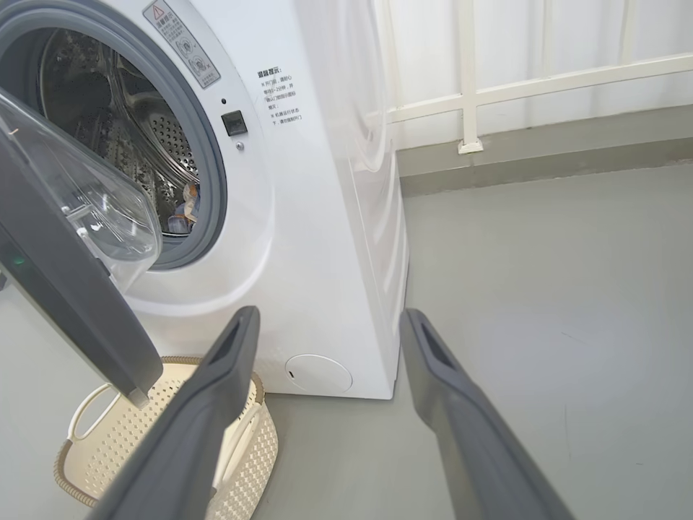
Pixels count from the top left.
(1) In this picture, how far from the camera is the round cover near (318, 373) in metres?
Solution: 0.531
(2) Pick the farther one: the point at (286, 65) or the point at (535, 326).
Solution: point at (535, 326)
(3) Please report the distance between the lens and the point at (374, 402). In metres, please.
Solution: 0.565
